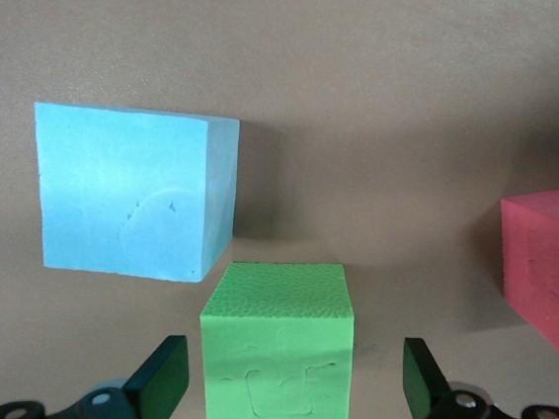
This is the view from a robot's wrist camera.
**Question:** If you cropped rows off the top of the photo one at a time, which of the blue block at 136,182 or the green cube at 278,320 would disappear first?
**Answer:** The blue block

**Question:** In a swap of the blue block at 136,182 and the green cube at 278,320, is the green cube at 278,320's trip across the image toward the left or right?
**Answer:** Left

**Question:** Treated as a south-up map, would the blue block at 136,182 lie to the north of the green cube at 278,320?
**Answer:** No

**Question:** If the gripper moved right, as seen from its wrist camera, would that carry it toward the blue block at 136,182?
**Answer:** No

